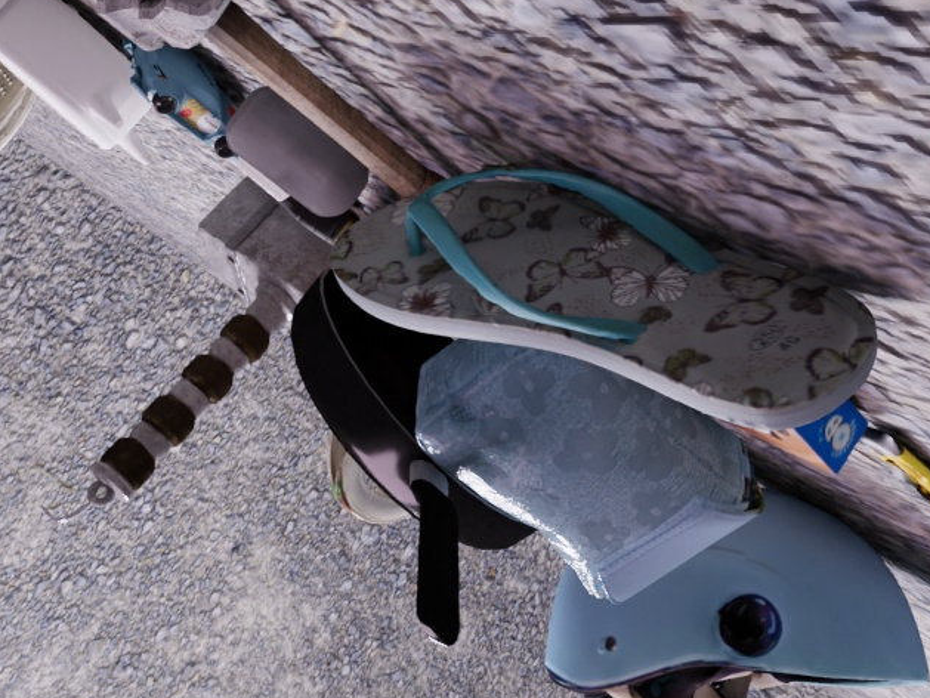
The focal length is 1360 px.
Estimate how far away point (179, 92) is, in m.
0.854
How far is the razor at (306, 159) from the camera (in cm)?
85.8
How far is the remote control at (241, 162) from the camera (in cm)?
92.5
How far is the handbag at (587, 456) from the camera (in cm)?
74.0
